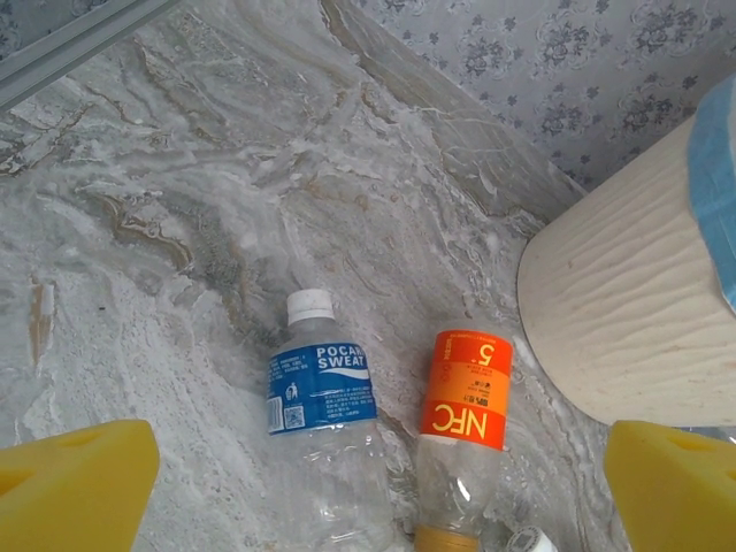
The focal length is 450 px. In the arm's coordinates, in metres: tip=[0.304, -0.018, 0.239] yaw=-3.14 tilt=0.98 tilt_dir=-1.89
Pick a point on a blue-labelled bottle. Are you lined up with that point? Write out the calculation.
Blue-labelled bottle: pixel (334, 508)
Going straight down, the gripper lands at: (223, 480)
Gap right in the picture: about 0.073 m
Gap up in the picture: about -0.016 m
Picture right, in the arm's axes = (cos(yaw), sin(yaw)) = (cos(-3.14), sin(-3.14)) = (-1.000, -0.002)
Picture up, in the arm's axes = (-sin(yaw), cos(yaw)) = (0.002, -1.000)
Move = gap right * picture right + gap up * picture up = 0.073 * (-1.000, -0.002) + (-0.016) * (0.002, -1.000) = (-0.073, 0.016) m
Target = tip + move = (0.304, -0.018) + (-0.073, 0.016) = (0.231, -0.002) m
Length of the move = sqrt((-0.073)^2 + 0.016^2) = 0.075 m
Lined up (within 0.02 m)? 0.075 >= 0.02, so no
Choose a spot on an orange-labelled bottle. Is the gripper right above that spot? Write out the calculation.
Orange-labelled bottle: pixel (464, 416)
Going straight down, the gripper lands at: (223, 480)
Gap right in the picture: about 0.140 m
Gap up in the picture: about 0.040 m
Picture right, in the arm's axes = (cos(yaw), sin(yaw)) = (cos(-3.14), sin(-3.14)) = (-1.000, -0.002)
Picture up, in the arm's axes = (-sin(yaw), cos(yaw)) = (0.002, -1.000)
Move = gap right * picture right + gap up * picture up = 0.140 * (-1.000, -0.002) + 0.040 * (0.002, -1.000) = (-0.140, -0.040) m
Target = tip + move = (0.304, -0.018) + (-0.140, -0.040) = (0.164, -0.058) m
Length of the move = sqrt((-0.140)^2 + (-0.040)^2) = 0.146 m
Lined up (within 0.02 m)? 0.146 >= 0.02, so no
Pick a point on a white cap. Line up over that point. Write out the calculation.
White cap: pixel (307, 304)
Going straight down, the gripper lands at: (223, 480)
Gap right in the picture: about 0.031 m
Gap up in the picture: about 0.105 m
Picture right, in the arm's axes = (cos(yaw), sin(yaw)) = (cos(-3.14), sin(-3.14)) = (-1.000, -0.002)
Picture up, in the arm's axes = (-sin(yaw), cos(yaw)) = (0.002, -1.000)
Move = gap right * picture right + gap up * picture up = 0.031 * (-1.000, -0.002) + 0.105 * (0.002, -1.000) = (-0.031, -0.105) m
Target = tip + move = (0.304, -0.018) + (-0.031, -0.105) = (0.273, -0.123) m
Length of the move = sqrt((-0.031)^2 + (-0.105)^2) = 0.109 m
Lined up before moving (within 0.02 m)? 0.109 >= 0.02, so no
